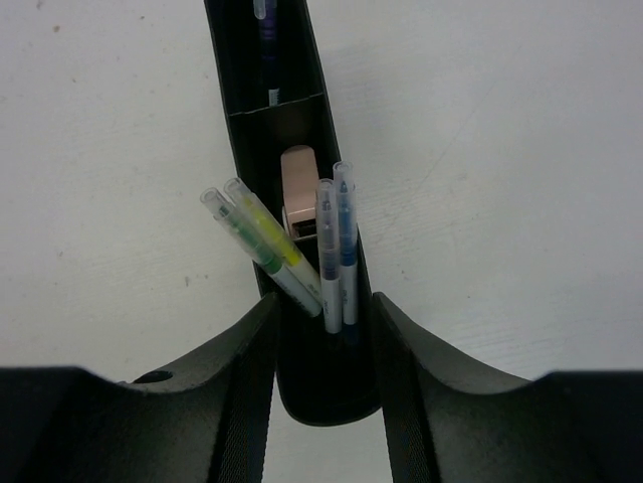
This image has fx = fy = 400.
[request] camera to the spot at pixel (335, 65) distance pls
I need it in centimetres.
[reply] 30 cm
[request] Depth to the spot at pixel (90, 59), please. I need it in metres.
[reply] 0.31 m
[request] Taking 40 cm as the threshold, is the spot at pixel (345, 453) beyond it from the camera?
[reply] no
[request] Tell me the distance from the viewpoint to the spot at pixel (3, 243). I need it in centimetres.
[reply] 30 cm
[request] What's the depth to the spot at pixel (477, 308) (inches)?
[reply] 11 in
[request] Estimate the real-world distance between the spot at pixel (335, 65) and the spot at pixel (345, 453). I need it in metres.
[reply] 0.28 m
